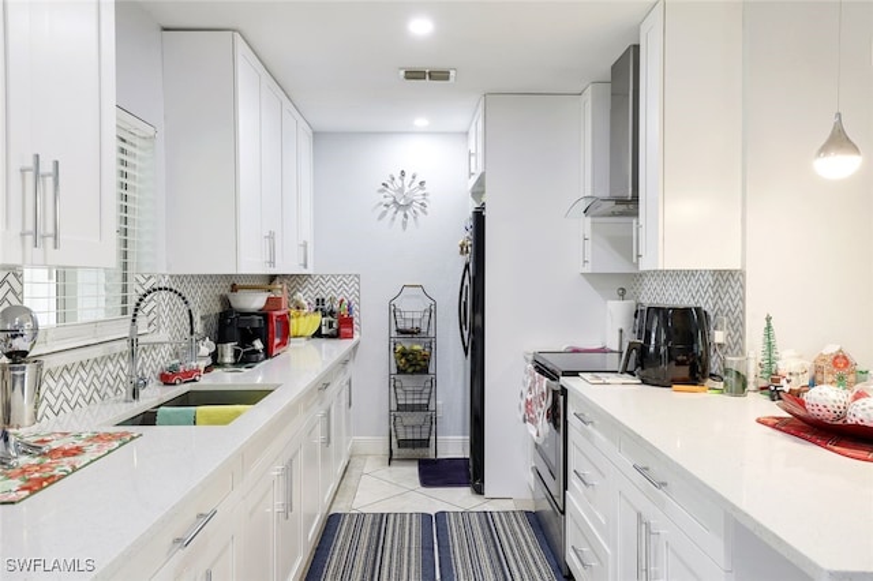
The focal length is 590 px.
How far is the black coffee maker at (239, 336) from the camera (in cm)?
330.7
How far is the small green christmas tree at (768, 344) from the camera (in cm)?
230.3
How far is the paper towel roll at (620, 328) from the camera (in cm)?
346.9
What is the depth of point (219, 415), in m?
2.059
